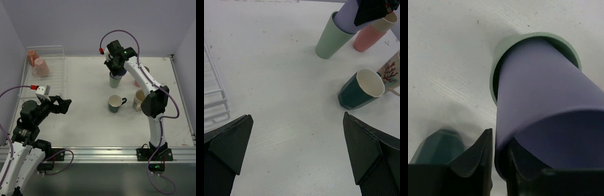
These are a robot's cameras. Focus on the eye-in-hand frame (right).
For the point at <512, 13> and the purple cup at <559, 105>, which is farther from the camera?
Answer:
the point at <512, 13>
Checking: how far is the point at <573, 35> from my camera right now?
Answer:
approx. 30.5 centimetres
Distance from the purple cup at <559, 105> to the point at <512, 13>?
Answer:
approx. 21.6 centimetres
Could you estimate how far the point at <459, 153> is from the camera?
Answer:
approx. 9.0 centimetres
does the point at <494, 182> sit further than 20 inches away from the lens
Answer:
no
